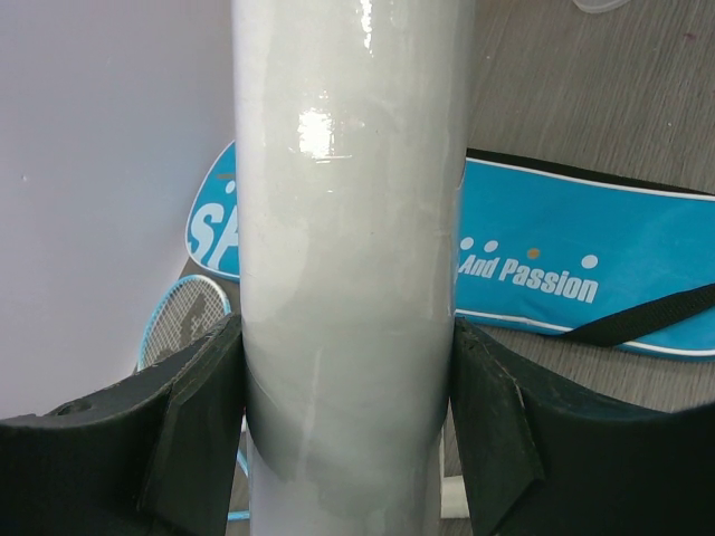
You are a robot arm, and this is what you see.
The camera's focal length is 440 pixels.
Along the optical axis, what's the offset from the surface at <503, 161> to the surface at <155, 303>?
That's about 326 mm.
Along the optical axis, what's the offset from the surface at <562, 80> to the surface at <64, 380>?
That's about 244 mm.
Along the optical axis, what's the offset from the surface at <556, 451> to the surface at <63, 316>?
That's about 551 mm.
Estimate the distance between the camera and the surface at <296, 20>.
The depth is 91 mm.
Calculate the distance from the surface at <562, 80> to the surface at <63, 316>.
My estimate is 686 mm.
Estimate the real-world distance between the surface at <155, 303> and the surface at <556, 451>.
Close to 732 mm.
